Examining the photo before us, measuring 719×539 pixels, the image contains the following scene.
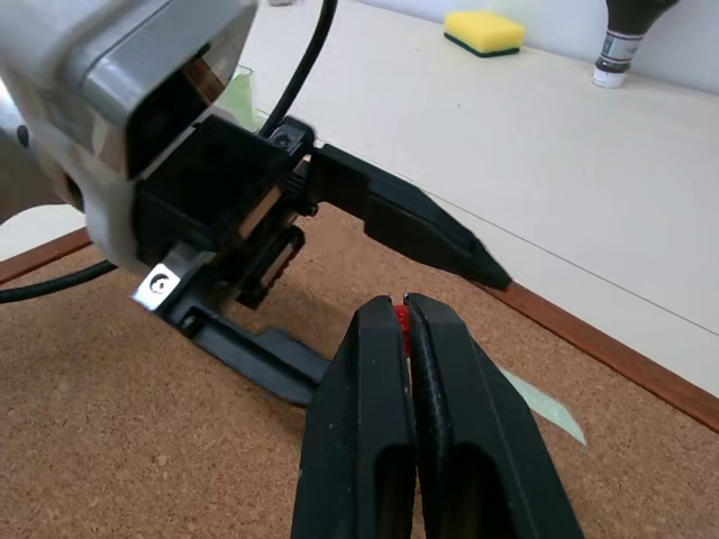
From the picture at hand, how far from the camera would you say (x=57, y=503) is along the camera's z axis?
168 millimetres

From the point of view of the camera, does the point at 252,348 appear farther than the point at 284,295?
No

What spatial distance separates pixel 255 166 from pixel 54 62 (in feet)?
0.199

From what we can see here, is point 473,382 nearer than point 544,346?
Yes

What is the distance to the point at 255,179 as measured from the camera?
5.36 inches

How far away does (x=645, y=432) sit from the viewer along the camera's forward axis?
192 mm

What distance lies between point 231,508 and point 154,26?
0.161 m

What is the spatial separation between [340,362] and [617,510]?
0.526 ft

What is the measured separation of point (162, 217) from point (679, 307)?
0.291 meters

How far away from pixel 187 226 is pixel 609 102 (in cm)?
52.2

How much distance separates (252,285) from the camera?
163 mm

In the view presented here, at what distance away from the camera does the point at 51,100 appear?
3.62 inches

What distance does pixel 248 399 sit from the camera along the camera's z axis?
201 millimetres

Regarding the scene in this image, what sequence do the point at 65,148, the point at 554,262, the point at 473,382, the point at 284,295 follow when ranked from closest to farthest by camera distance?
the point at 473,382 → the point at 65,148 → the point at 284,295 → the point at 554,262

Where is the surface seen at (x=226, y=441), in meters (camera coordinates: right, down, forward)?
(-0.053, 0.073, 0.186)

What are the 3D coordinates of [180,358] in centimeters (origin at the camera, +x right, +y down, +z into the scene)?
(-8.4, 4.3, 21.6)

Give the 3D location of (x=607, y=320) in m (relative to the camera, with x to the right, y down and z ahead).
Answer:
(0.150, 0.030, 0.257)

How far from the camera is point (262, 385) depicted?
12.0 centimetres

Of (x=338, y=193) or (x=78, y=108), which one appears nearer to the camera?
(x=78, y=108)

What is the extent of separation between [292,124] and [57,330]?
0.170m

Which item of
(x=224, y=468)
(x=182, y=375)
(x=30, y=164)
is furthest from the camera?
(x=182, y=375)

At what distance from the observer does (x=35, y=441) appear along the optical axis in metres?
0.186

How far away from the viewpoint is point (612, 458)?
0.184 m
